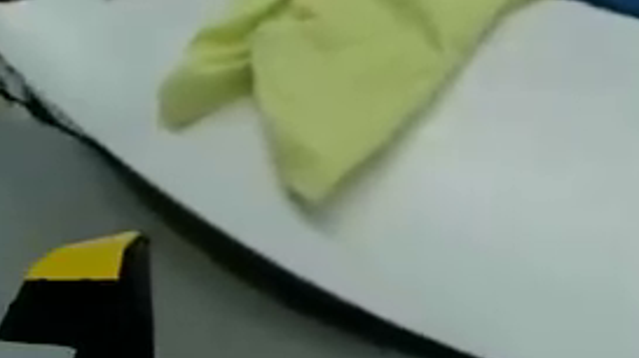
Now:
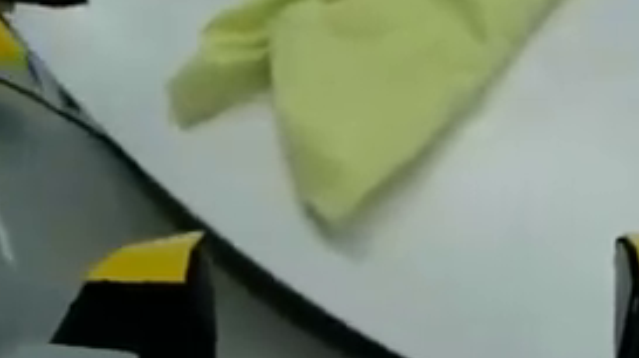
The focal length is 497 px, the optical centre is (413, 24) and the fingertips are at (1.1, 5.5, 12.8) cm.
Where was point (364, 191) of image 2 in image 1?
[336, 178]
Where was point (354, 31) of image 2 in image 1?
[326, 44]
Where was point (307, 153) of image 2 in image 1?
[288, 149]
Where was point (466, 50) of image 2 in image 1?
[425, 59]
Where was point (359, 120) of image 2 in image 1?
[331, 120]
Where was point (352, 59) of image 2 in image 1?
[325, 68]
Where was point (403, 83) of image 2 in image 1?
[370, 87]
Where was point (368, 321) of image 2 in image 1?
[352, 291]
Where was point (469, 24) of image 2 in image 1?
[428, 37]
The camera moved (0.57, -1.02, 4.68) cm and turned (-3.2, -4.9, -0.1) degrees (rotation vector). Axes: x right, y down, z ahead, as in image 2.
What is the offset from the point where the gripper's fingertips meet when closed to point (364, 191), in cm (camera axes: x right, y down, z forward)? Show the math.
In image 1: (336, 178)
Lens distortion: small
Corrected for the turn = (336, 178) rotated by (3.2, 4.9, 0.1) degrees = (380, 147)
Parallax in y = 147 - 191 = -44 px
Pixels from centre = 147 - 24 = 123 px
Depth = (focal length × move down - pixels from centre × move ahead) / parallax = (497 × (-1.02) - 123 × 4.68) / (-44) = (-506.94 - 575.64) / (-44) = -1082.58 / (-44) = 24.6 cm
Right of the camera ≈ -2.5 cm
Down from the camera ≈ 8.6 cm
Offset = (right, down, depth) - fingertips = (-2.5, 8.6, 24.6) - (1.1, 5.5, 12.8) = (-3.6, 3.1, 11.8) cm
Is that point where the fingertips would close? no
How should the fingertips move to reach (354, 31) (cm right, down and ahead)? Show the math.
In image 1: (326, 44)
Lens distortion: small
Corrected for the turn = (326, 44) rotated by (3.2, 4.9, 0.1) degrees = (369, 16)
Parallax in x = 369 - 354 = 15 px
Pixels from centre = 369 - 413 = -44 px
Depth = (focal length × move right - pixels from centre × move ahead) / parallax = (497 × 0.57 - (-44) × 4.68) / 15 = (283.29 - (-205.92)) / 15 = 489.21 / 15 = 32.6 cm
Right of the camera = (x - centre x) × depth / focal length = (354 - 413) × 32.6 / 497 = -3.9 cm
Down from the camera = (y - centre y) × depth / focal length = (31 - 24) × 32.6 / 497 = 0.5 cm
Offset = (right, down, depth) - fingertips = (-3.9, 0.5, 32.6) - (1.1, 5.5, 12.8) = (-5.0, -5.0, 19.8) cm
Is that point where the fingertips would close? no
